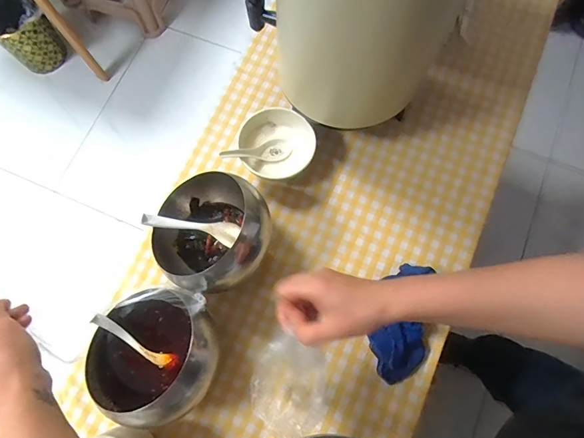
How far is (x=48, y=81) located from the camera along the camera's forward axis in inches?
61.75

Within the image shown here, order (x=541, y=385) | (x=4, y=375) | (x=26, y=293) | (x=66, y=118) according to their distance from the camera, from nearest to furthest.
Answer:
(x=4, y=375), (x=541, y=385), (x=26, y=293), (x=66, y=118)

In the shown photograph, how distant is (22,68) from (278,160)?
1.47m

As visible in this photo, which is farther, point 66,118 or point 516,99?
point 66,118

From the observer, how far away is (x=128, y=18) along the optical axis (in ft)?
5.11

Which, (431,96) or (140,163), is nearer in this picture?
(431,96)

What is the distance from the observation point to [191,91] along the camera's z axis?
67.02 inches

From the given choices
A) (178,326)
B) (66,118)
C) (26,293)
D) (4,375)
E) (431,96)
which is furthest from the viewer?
(66,118)

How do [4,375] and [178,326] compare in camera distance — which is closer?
[4,375]

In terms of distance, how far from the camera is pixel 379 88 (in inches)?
23.81

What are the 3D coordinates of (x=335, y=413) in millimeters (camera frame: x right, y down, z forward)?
(62, 280, 585)

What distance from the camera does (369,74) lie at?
573 millimetres

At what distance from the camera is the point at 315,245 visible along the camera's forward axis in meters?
0.65

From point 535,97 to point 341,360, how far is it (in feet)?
4.92

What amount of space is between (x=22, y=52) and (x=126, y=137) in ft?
1.59

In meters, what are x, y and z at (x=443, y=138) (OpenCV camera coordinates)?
(0.257, -0.138, 0.703)

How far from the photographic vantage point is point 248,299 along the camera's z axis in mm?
628

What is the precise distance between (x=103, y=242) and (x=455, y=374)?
124.5 centimetres

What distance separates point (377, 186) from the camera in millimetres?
684

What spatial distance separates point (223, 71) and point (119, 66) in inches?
16.58

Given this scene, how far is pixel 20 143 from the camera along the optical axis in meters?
1.54

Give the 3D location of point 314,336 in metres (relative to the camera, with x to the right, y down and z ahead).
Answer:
(0.023, 0.125, 0.430)

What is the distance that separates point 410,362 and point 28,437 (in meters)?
0.47
